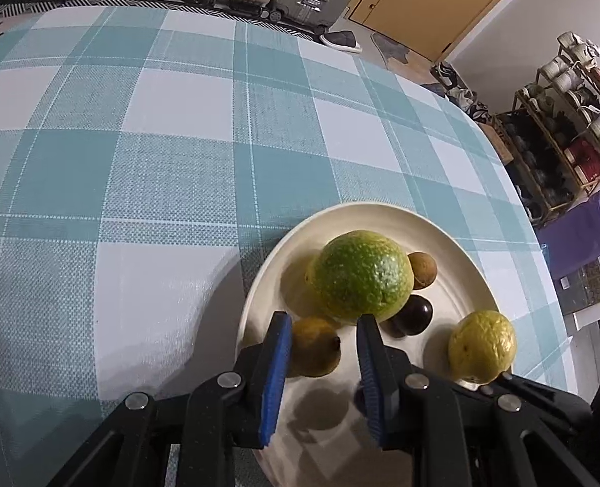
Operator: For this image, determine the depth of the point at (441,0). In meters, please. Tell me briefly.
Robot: From where the picture was taken, the point at (441,0) is about 1.766m away.
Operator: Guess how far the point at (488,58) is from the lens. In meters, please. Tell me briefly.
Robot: The distance between the lens and the point at (488,58) is 1.962m.
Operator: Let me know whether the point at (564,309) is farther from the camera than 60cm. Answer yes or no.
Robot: Yes.
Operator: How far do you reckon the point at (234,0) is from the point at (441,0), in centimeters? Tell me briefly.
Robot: Straight-line distance, the point at (234,0) to the point at (441,0): 179.8cm.
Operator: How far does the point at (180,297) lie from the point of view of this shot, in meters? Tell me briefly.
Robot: The point at (180,297) sits 0.155m from the camera.
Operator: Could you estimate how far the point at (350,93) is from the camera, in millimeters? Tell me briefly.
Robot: The point at (350,93) lies at roughly 321mm from the camera.
